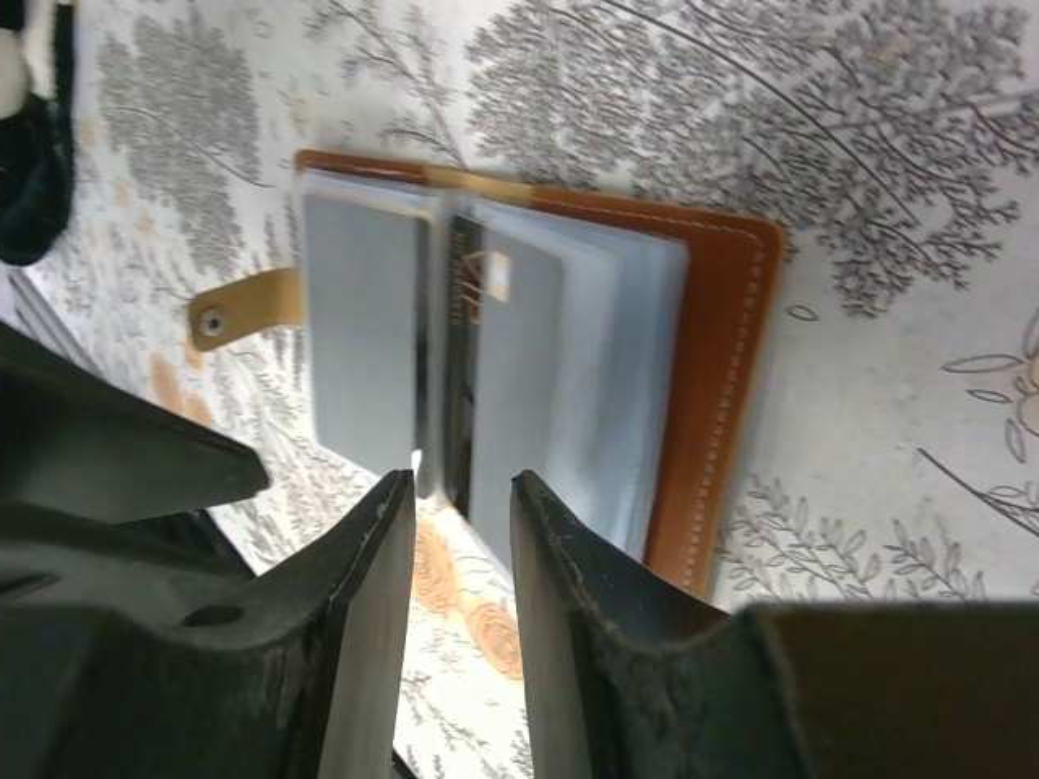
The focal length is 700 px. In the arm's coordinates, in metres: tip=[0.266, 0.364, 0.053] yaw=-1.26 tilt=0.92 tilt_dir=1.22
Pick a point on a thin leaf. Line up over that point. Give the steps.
Thin leaf: pixel (1033, 340)
Where the gripper would land: (544, 446)
Gap right in the picture ≈ 0.083 m
Gap up in the picture ≈ 0.039 m
Picture right, in the arm's axes = (cos(yaw), sin(yaw)) = (cos(-1.26), sin(-1.26)) = (0.306, -0.952)
Picture up, in the arm's axes = (-sin(yaw), cos(yaw)) = (0.952, 0.306)
Move = gap right × picture right + gap up × picture up = 0.083 × (0.306, -0.952) + 0.039 × (0.952, 0.306) = (0.063, -0.067) m
Target = tip + move = (0.266, 0.364) + (0.063, -0.067) = (0.329, 0.297) m
Distance to move = √(0.063² + (-0.067)²) = 0.092 m
Lined up already (within 0.02 m)? 0.092 ≥ 0.02, so no
